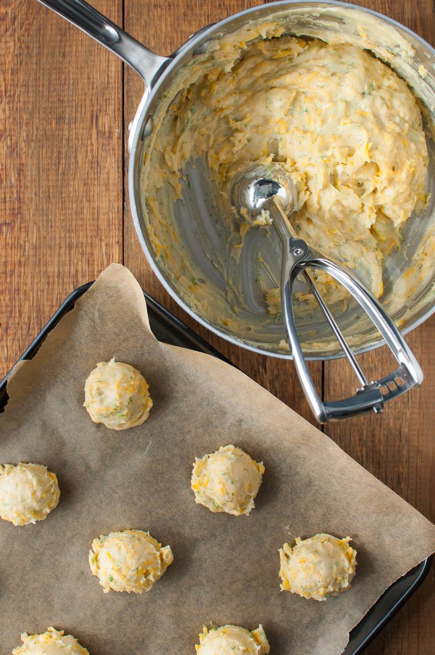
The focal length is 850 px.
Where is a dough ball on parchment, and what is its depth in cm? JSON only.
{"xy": [129, 560], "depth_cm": 54.4}
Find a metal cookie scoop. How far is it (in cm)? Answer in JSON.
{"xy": [297, 261], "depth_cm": 47.6}
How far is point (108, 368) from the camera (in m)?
0.558
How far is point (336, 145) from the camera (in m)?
0.517
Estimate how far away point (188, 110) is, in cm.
51.7
